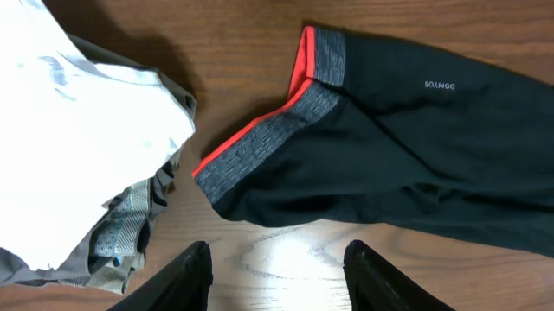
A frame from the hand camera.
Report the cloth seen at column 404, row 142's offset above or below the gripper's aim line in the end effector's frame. down 6.1 cm
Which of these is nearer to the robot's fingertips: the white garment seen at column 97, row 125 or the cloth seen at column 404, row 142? white garment
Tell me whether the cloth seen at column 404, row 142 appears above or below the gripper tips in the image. above
